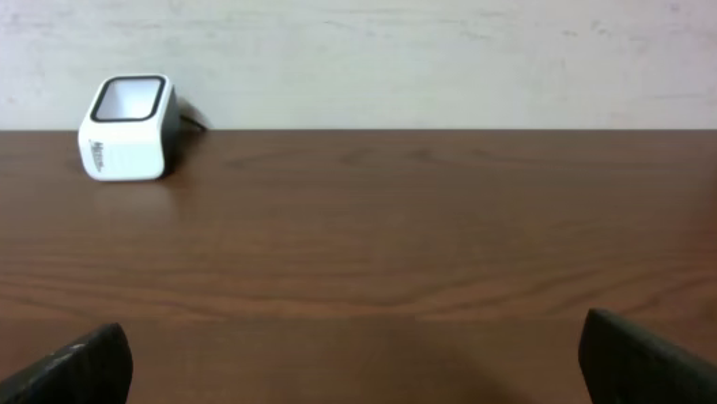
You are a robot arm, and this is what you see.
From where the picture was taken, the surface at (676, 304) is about 13.1 in away.
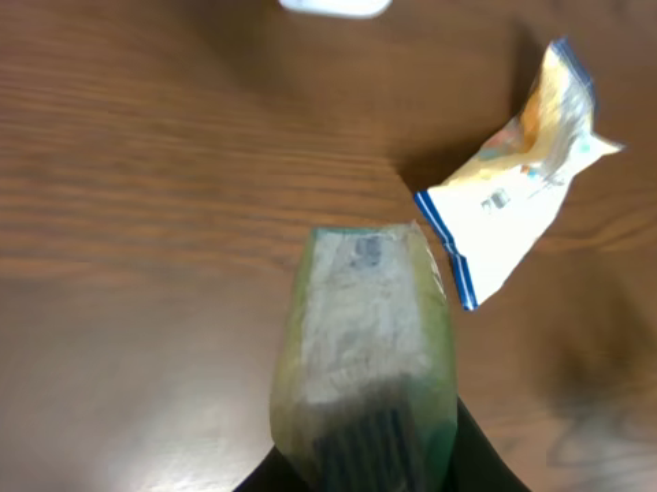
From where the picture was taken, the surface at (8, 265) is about 11.6 in away.
